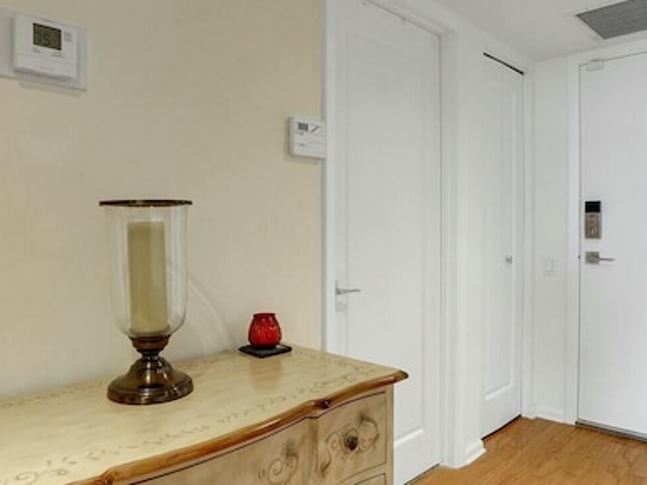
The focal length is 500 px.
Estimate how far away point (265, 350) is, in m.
1.441
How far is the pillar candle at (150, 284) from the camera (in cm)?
109.1
